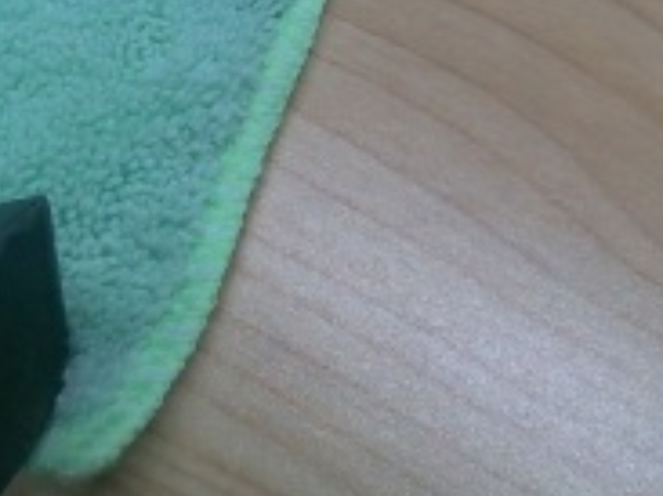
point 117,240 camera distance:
10.8 cm.
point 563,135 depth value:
11.0 cm.
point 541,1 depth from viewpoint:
11.8 cm.
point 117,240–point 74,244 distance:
0.6 cm.
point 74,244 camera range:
10.8 cm.
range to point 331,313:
10.3 cm.
